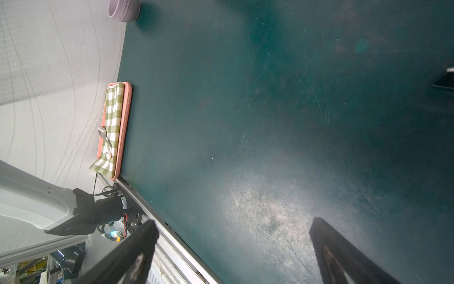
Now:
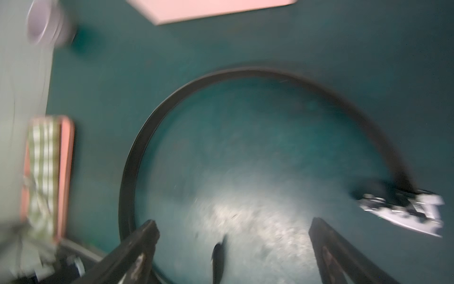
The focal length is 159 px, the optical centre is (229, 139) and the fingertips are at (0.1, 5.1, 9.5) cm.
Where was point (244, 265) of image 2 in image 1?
[250, 233]
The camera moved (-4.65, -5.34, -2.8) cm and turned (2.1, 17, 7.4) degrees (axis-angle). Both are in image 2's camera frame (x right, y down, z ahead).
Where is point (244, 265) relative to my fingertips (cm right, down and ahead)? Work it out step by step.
Same point in image 1: (250, 233)
Lens distortion: small
Without the rotation = (250, 233) rotated by (-2.1, -17, -7.4) degrees = (215, 240)
Disparity in x = 215 − 244 = -29 px
Pixels from centre = 215 − 229 = -14 px
Depth = (focal length × move right − pixels from centre × move ahead) / disparity = (159 × (-4.65) − (-14) × (-2.8)) / (-29) = (-739.35 − 39.2) / (-29) = -778.55 / (-29) = 26.8 cm
Right of the camera ≈ 2.5 cm
Down from the camera ≈ 19.7 cm
Offset = (right, down, depth) − fingertips = (2.5, 19.7, 26.8) − (0.1, 5.1, 9.5) = (2.4, 14.6, 17.3) cm
Between the fingers? no
